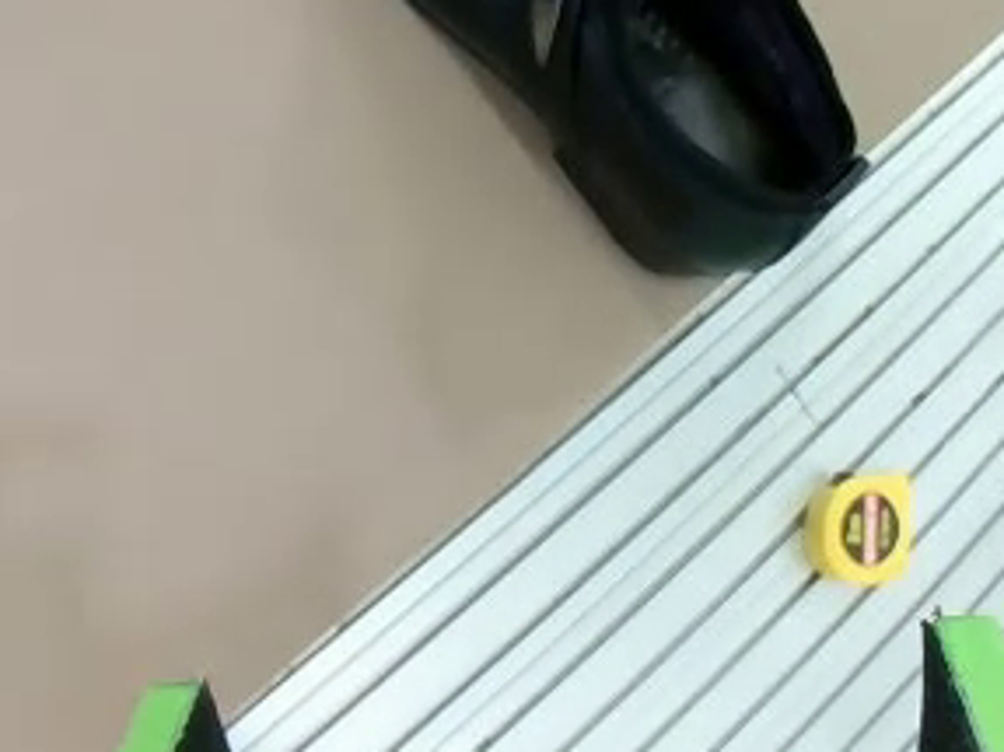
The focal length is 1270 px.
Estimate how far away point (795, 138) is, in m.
0.420
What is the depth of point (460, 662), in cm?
58.9
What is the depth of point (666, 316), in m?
0.487
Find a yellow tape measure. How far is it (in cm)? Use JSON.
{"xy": [858, 526], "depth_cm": 66.1}
